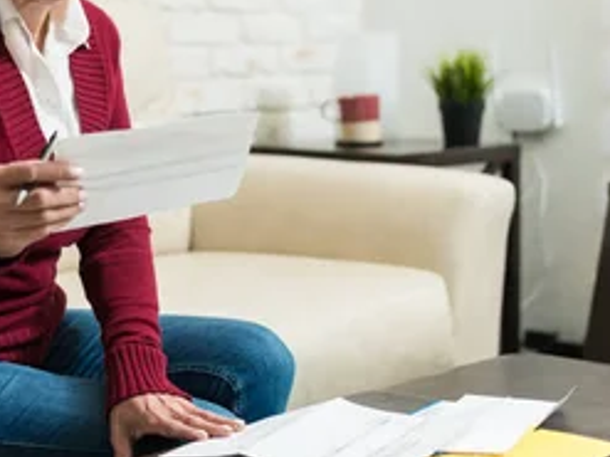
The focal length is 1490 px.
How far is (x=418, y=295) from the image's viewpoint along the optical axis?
2296mm

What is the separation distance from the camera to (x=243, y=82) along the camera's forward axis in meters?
3.26

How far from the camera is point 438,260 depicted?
2.39 metres

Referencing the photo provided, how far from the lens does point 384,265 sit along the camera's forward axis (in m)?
2.43

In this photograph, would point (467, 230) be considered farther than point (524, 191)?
No

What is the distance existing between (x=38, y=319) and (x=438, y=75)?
1.73m

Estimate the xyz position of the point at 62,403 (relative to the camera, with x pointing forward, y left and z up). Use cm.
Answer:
(147, 24, -17)

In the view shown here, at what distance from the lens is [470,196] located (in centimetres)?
240

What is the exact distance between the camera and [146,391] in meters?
1.48

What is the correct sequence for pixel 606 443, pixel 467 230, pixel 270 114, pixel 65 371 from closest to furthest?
1. pixel 606 443
2. pixel 65 371
3. pixel 467 230
4. pixel 270 114

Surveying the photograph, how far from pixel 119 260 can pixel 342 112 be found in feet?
4.97

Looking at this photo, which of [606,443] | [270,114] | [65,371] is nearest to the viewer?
[606,443]

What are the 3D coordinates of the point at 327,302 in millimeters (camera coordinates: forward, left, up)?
(2145, -32, -106)

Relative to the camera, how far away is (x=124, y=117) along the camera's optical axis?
5.73 ft

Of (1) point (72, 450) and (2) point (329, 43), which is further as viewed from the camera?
(2) point (329, 43)

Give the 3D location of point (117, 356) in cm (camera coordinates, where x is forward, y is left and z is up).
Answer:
(151, 19, -13)

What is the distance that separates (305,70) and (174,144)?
6.87ft

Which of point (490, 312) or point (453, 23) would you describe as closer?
point (490, 312)

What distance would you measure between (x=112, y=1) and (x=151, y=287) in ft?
3.85

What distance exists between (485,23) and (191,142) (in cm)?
214

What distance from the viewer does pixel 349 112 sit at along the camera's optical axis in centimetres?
309

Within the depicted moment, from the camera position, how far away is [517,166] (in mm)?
3175

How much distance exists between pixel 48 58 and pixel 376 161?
1.30m
